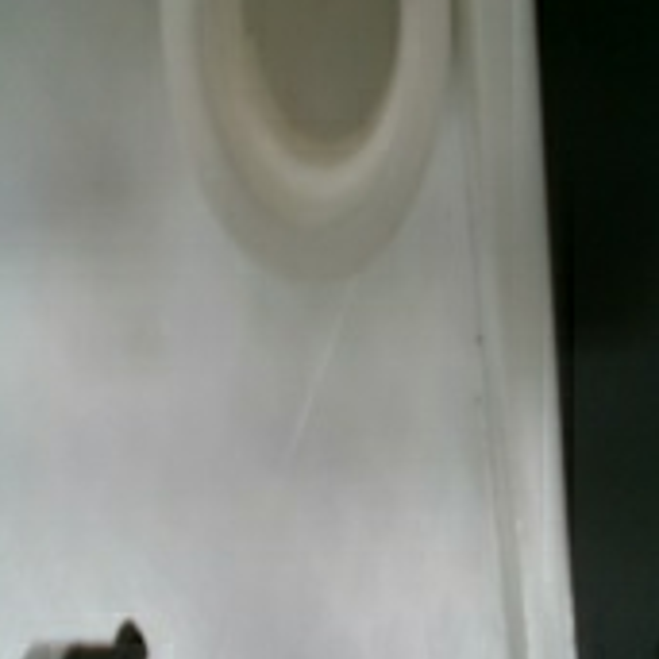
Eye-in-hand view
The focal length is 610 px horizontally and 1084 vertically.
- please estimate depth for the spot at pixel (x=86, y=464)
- 11.8 cm
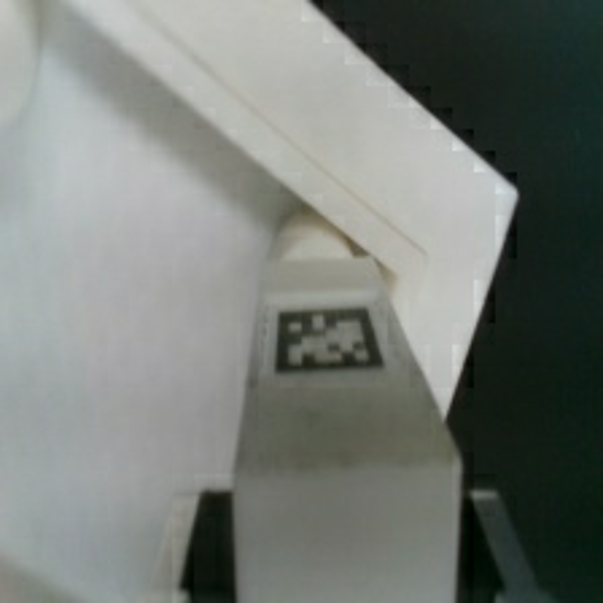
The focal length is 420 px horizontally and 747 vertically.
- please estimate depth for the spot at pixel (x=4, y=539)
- 16.8 cm
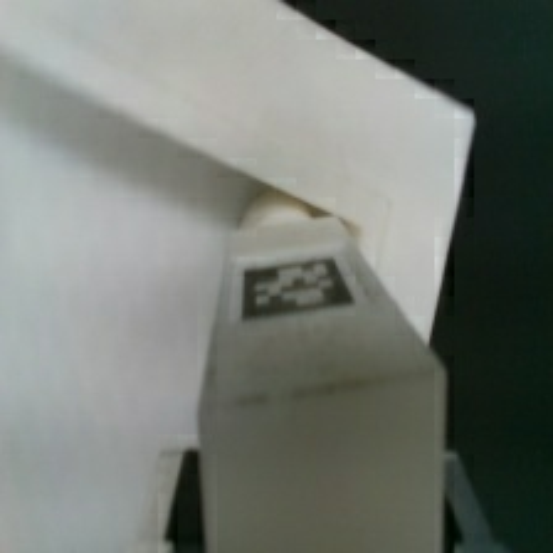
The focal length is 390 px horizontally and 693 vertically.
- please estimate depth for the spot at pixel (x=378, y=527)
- 6.4 cm
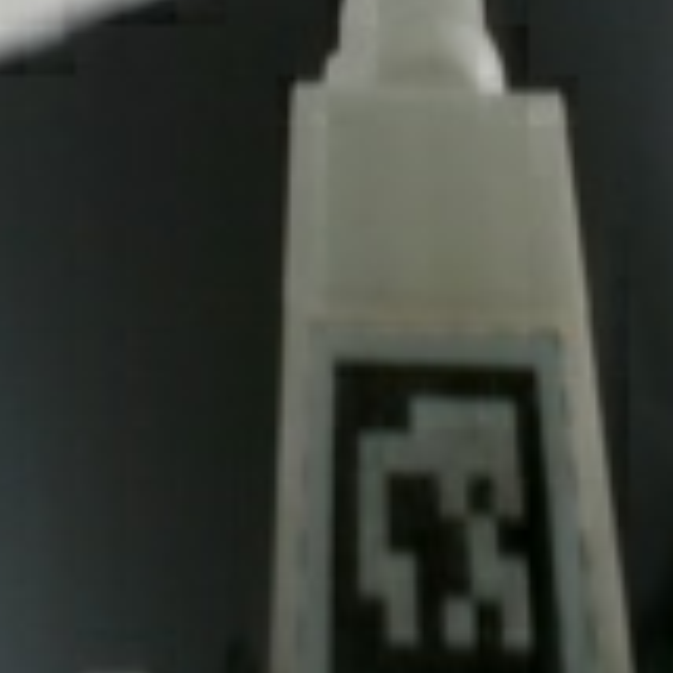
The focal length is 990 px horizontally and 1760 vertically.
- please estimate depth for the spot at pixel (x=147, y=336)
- 31.9 cm
